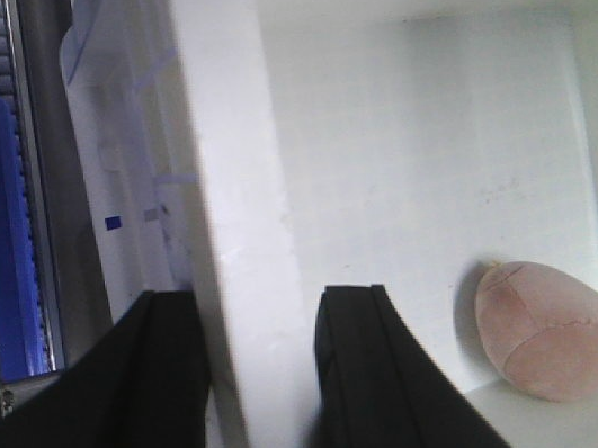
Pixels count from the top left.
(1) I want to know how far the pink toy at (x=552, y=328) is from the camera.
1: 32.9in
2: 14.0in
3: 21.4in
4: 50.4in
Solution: 2
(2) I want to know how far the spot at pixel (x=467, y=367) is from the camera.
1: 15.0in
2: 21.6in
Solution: 1
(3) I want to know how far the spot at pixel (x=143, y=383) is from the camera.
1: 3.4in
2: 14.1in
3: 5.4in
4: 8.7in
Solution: 1
